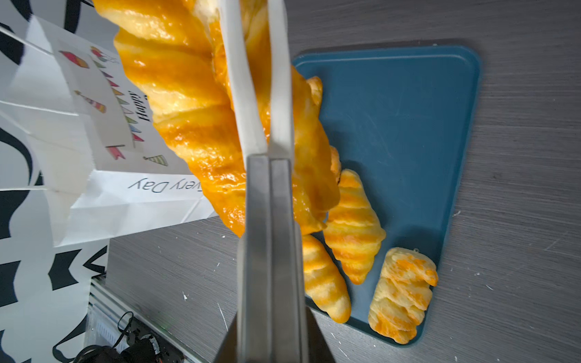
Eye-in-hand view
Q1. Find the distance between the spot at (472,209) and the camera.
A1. 12.2 inches

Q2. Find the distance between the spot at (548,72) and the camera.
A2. 11.3 inches

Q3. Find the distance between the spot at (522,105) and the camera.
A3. 11.6 inches

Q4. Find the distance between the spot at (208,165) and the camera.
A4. 4.5 inches

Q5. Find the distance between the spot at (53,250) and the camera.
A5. 22.5 inches

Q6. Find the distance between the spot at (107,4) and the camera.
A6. 4.1 inches

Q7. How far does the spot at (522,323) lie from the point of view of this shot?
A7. 11.4 inches

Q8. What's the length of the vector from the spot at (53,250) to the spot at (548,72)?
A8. 39.9 inches

